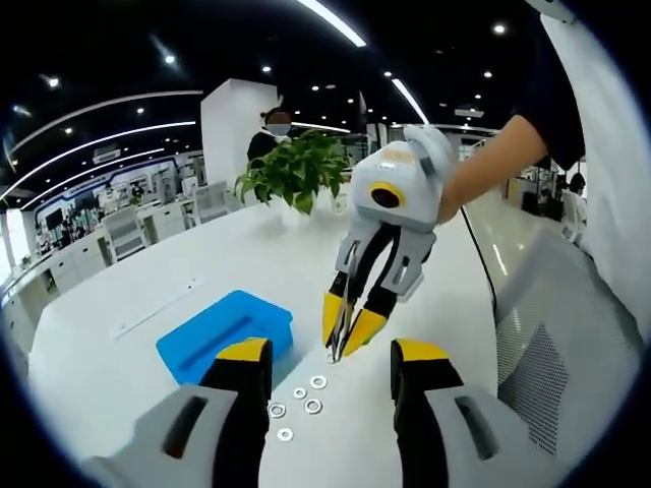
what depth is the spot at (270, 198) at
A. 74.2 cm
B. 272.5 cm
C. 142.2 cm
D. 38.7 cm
A. 74.2 cm
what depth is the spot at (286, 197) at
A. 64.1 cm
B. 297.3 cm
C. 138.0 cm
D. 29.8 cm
A. 64.1 cm
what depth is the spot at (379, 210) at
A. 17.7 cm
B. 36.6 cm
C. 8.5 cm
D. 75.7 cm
A. 17.7 cm
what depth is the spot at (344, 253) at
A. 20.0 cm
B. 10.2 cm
A. 20.0 cm
